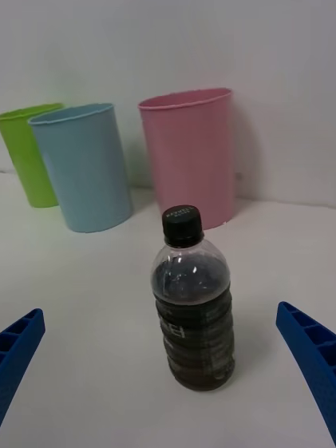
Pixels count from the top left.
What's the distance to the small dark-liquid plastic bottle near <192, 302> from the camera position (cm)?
about 24.7 centimeters
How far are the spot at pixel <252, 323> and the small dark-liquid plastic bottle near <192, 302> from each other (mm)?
about 155 millimeters
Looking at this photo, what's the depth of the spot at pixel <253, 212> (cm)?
about 60.7 centimeters
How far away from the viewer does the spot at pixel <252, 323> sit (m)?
about 0.368 meters
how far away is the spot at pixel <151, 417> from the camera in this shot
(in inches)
about 11.2 inches
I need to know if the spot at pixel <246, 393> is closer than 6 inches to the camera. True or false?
false
